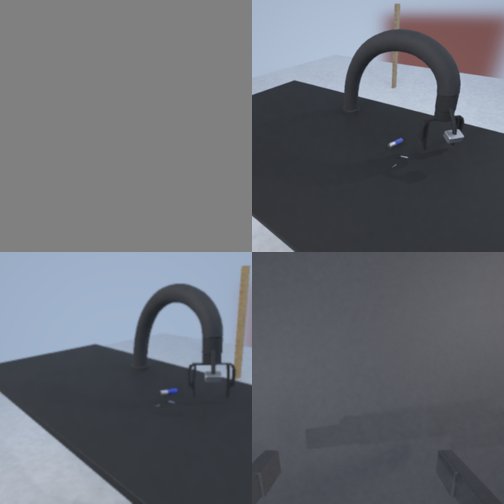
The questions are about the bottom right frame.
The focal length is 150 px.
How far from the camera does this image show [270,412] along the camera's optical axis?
10.7 centimetres

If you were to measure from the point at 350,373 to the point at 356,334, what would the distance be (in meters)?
0.03

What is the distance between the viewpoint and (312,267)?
92 mm

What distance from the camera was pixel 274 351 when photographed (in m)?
0.10

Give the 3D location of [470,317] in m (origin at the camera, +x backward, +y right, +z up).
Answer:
(-0.108, 0.061, 0.041)

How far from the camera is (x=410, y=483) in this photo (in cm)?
13.0

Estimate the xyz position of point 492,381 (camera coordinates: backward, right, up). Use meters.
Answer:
(-0.119, 0.082, -0.003)

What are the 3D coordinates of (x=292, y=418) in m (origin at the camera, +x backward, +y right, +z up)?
(-0.110, -0.067, -0.032)

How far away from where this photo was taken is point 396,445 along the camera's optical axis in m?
0.12

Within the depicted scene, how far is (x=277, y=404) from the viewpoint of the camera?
106mm

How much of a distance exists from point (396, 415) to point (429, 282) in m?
0.09

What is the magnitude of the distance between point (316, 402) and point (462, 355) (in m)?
0.11

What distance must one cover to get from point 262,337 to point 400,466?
14.6cm

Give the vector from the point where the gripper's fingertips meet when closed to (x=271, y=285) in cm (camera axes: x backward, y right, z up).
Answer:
(0.9, -5.7, 11.8)

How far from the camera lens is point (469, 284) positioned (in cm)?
10.4

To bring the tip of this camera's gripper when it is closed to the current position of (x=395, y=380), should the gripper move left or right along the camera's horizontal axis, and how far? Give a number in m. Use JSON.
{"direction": "right", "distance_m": 0.026}

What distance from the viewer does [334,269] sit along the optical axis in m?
0.09

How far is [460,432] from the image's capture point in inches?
4.90

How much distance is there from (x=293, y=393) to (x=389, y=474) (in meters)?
0.10

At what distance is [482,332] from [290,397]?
0.476 feet
